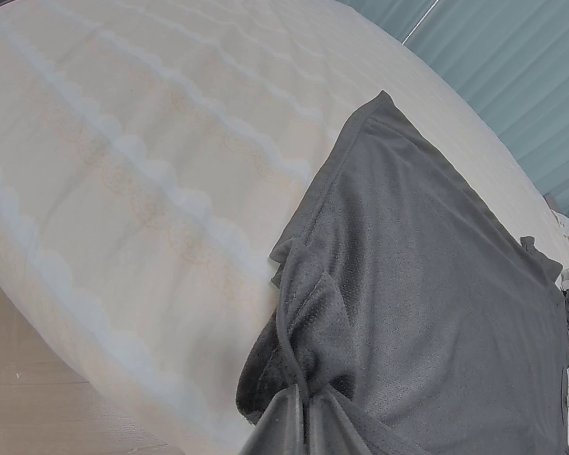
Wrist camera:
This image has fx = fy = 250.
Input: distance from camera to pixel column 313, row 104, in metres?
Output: 0.247
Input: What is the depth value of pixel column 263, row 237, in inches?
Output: 5.7
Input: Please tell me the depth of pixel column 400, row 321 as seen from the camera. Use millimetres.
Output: 143
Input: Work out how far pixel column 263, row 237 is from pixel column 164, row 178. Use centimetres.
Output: 6.8
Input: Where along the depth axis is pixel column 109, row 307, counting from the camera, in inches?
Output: 3.9
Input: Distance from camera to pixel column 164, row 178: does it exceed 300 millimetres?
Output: No.
